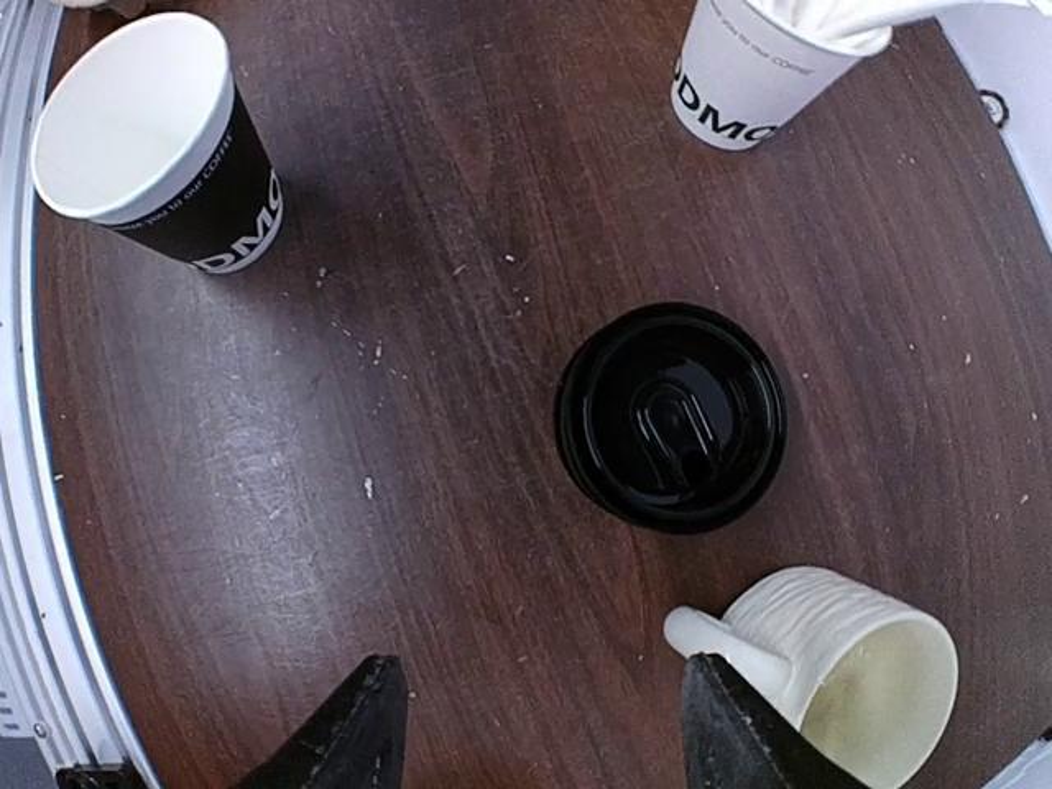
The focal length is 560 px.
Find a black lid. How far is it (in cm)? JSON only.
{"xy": [669, 410], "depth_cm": 22.3}
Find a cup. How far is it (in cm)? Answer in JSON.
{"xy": [857, 666], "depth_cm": 22.8}
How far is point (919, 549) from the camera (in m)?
0.262
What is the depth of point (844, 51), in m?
0.170
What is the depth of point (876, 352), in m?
0.273
